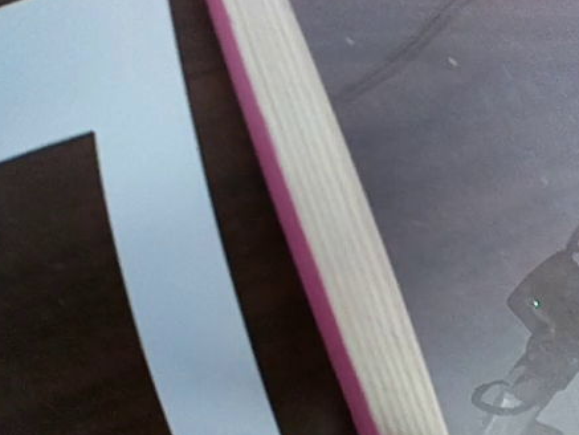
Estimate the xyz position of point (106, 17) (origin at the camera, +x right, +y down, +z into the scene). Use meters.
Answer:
(-0.052, -0.057, 0.112)

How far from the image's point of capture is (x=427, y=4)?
13.2cm

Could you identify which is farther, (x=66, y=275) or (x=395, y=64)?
(x=395, y=64)

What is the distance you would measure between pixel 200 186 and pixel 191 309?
0.030 meters

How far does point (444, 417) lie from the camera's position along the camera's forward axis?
10.7 cm

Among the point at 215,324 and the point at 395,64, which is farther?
the point at 395,64

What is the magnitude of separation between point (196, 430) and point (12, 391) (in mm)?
48

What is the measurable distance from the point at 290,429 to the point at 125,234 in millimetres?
62

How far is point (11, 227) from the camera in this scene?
0.320ft

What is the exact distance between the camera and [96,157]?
10.5 cm

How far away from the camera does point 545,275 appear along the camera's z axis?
0.121 meters

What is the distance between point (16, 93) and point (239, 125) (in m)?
0.063

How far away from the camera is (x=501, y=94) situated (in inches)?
5.14

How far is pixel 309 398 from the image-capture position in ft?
0.337

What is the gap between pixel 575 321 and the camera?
0.121 metres

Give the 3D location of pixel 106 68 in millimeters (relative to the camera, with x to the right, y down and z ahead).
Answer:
(-49, -40, 109)

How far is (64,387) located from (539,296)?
0.444 ft

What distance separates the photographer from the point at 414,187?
0.118 meters

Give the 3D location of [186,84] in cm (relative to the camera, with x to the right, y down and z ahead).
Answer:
(-2.7, -3.5, 11.2)

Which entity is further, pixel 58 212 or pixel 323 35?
pixel 323 35

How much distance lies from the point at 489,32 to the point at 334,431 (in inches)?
5.35
